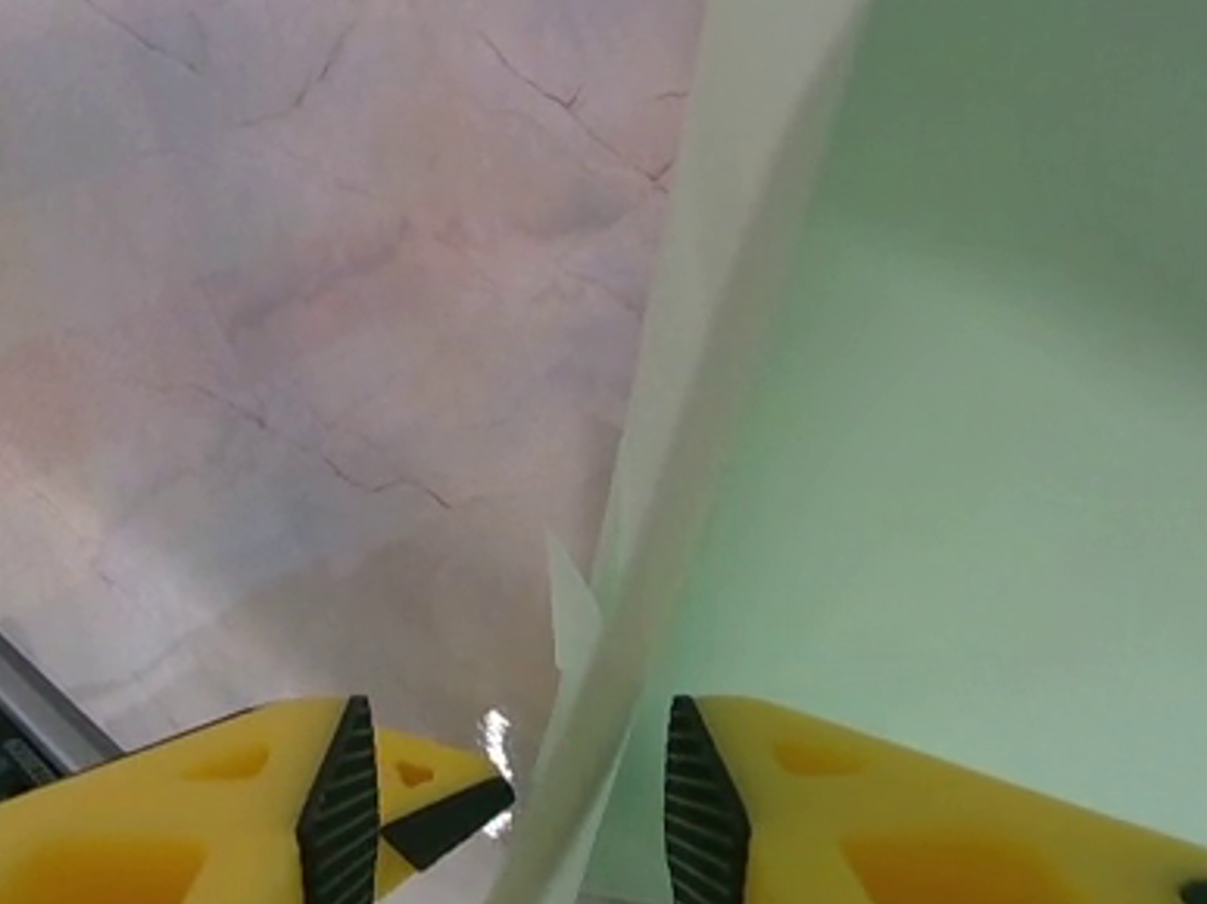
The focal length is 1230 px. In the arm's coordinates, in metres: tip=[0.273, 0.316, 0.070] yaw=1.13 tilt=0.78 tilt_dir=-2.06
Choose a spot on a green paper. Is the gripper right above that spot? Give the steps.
Green paper: pixel (1114, 500)
Where the gripper would land: (885, 470)
Error right in the image ~ 0.021 m
Error up in the image ~ 0.004 m
Image right, in the arm's axes = (cos(yaw), sin(yaw)) = (cos(1.13), sin(1.13)) = (0.427, 0.904)
Image up, in the arm's axes = (-sin(yaw), cos(yaw)) = (-0.904, 0.427)
Move = error right * image right + error up * image up = 0.021 * (0.427, 0.904) + 0.004 * (-0.904, 0.427) = (0.005, 0.021) m
Target = tip + move = (0.273, 0.316) + (0.005, 0.021) = (0.278, 0.337) m
Distance to move = sqrt(0.005**2 + 0.021**2) = 0.022 m
Lined up (within 0.02 m)? 0.022 >= 0.02, so no
